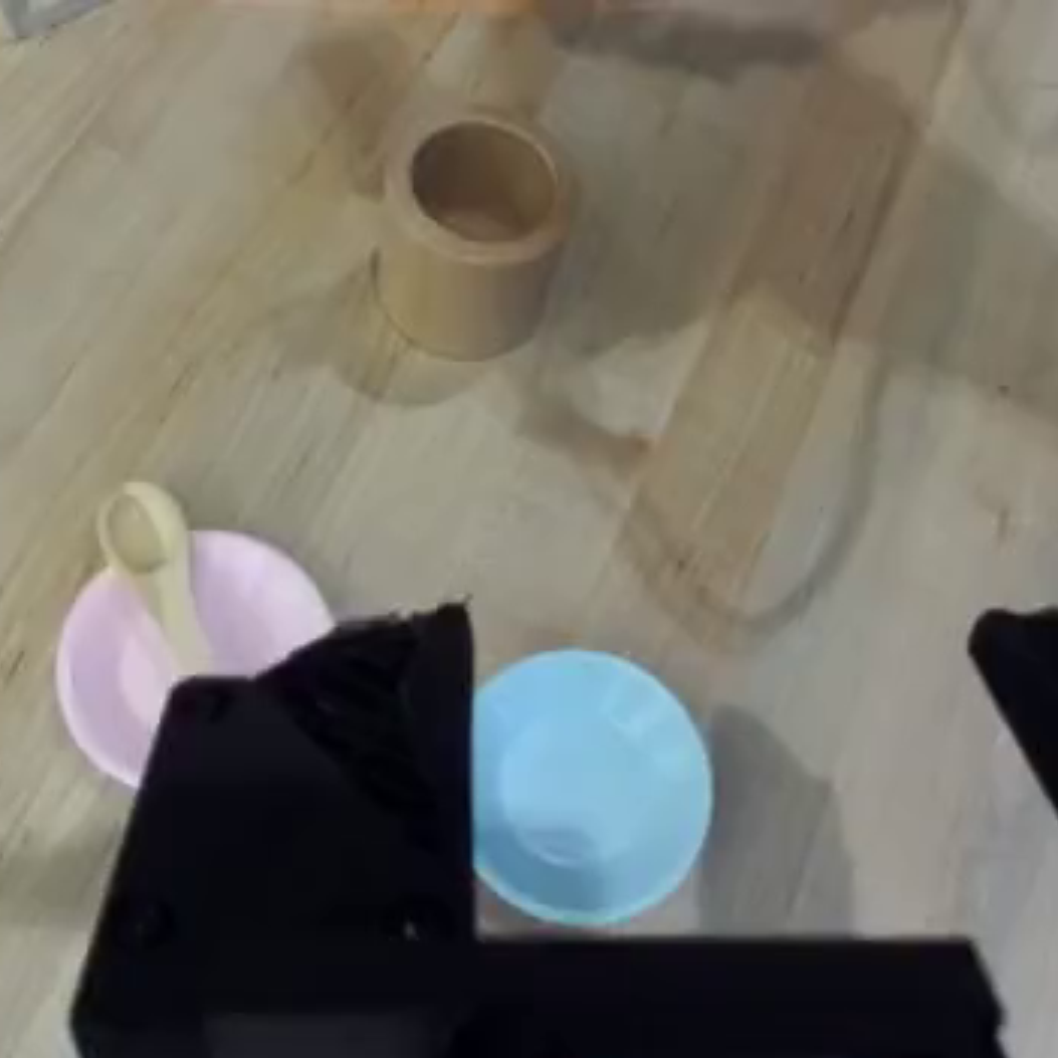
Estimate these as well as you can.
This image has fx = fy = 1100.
The tan cylindrical container: how wide?
Answer:
2.1 inches
how long the tan cylindrical container in real life
Answer:
3.0 inches
From where this photo was taken, how far away is the pink plate seen at (260, 604)?
Answer:
12.9 inches
